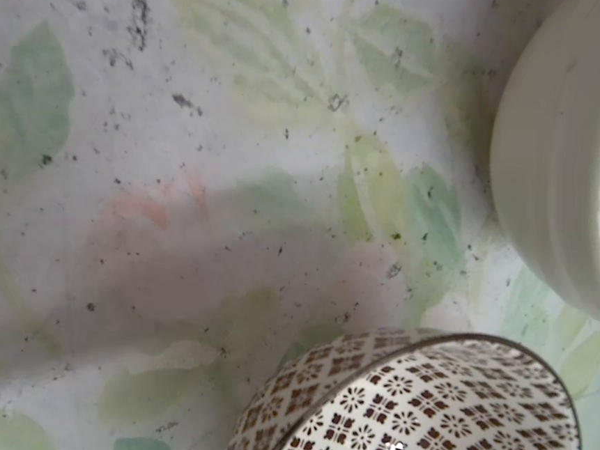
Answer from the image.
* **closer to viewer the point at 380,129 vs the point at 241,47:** the point at 241,47
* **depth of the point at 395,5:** 0.165 m
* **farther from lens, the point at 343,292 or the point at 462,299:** the point at 462,299
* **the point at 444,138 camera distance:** 0.182 m
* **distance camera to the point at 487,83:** 0.187 m
